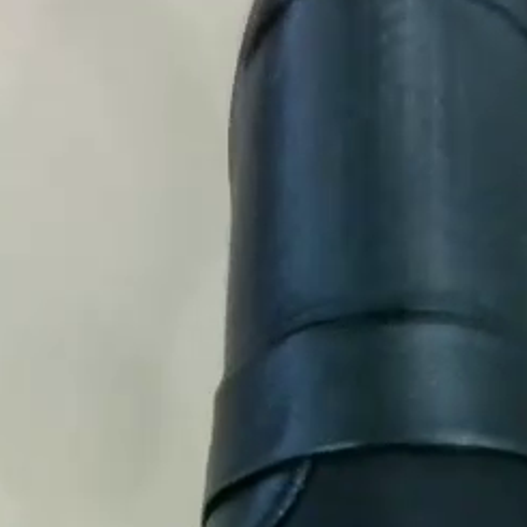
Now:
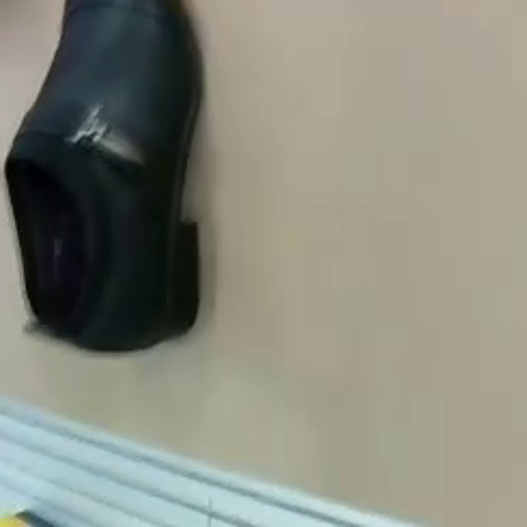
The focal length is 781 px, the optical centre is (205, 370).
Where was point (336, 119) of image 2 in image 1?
[133, 194]
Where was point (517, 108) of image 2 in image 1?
hidden
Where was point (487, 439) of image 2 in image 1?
hidden
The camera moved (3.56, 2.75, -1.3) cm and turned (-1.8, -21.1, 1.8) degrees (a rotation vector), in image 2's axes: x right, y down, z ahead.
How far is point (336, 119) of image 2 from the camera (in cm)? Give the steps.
Same point in image 1: (133, 194)
Lens distortion: too large to triangulate
Estimated depth ~ 39.5 cm
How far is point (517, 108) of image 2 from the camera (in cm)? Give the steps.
Same point in image 1: hidden, so can't triangulate
Estimated depth ~ 33.0 cm
